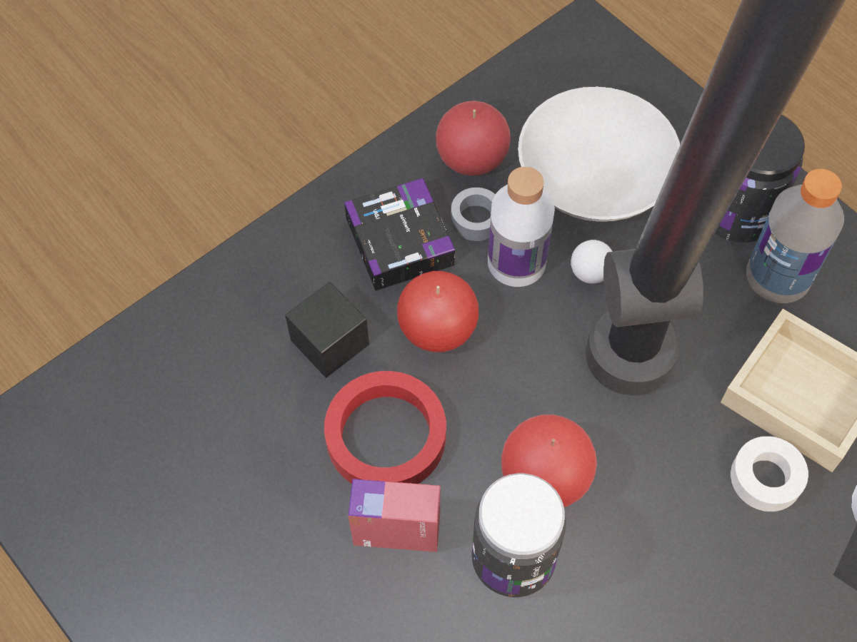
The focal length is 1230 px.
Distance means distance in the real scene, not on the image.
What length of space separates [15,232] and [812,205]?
136.1cm

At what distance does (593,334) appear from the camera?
106.9 centimetres

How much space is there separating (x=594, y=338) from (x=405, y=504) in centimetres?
23.5

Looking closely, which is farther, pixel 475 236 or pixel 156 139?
pixel 156 139

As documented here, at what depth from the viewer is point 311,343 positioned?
3.447ft

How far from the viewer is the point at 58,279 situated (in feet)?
6.297

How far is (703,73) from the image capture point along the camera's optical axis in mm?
2108

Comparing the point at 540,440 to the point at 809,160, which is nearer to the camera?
the point at 540,440

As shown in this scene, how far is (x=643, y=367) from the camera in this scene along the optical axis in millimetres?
1053

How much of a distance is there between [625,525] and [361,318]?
283 mm

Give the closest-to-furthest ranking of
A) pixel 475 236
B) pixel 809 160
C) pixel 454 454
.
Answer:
pixel 454 454
pixel 475 236
pixel 809 160

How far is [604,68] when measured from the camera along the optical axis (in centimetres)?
125.3

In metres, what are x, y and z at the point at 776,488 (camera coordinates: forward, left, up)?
(1.017, -0.288, -0.139)

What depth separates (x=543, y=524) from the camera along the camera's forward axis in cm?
90.8

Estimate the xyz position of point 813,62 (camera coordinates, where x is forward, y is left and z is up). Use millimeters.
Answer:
(2118, -664, 446)

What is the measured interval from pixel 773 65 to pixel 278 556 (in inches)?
22.88

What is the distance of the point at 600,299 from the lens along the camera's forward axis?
44.28 inches
